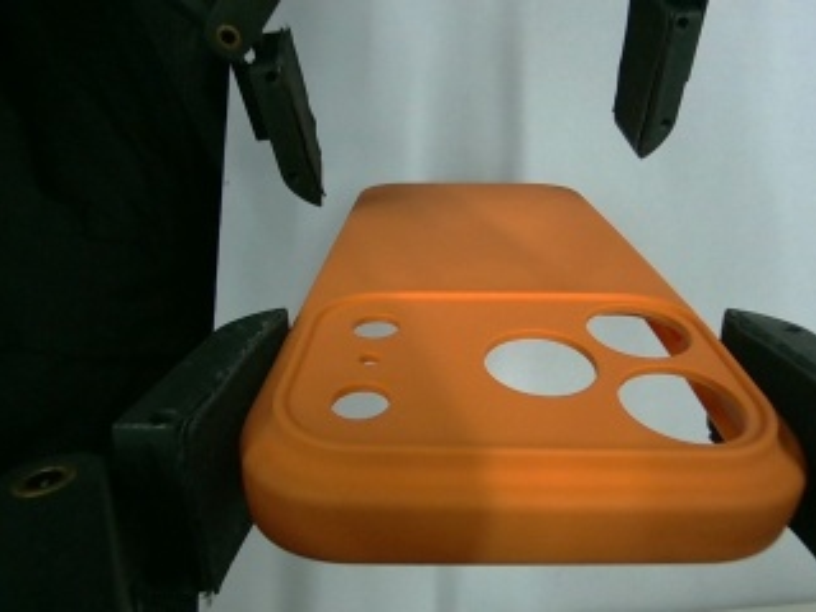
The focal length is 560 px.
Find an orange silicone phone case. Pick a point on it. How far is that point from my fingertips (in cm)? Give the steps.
Where the fingertips would meet: at (499, 348), depth ≈ 11.2 cm
Orange silicone phone case: at (488, 475), depth ≈ 6.3 cm
Ahead = object depth - fingertip depth = 6.3 - 11.2 = -4.9 cm
Right of the fingertips ≈ -0.5 cm
Down from the fingertips ≈ 1.1 cm
Straight-line distance = sqrt(ahead^2 + right^2 + down^2) = sqrt((-4.9)^2 + (-0.5)^2 + 1.1^2) = 5.0 cm
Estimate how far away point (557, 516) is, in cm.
6.3
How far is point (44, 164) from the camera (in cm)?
24.2
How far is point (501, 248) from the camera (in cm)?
12.0
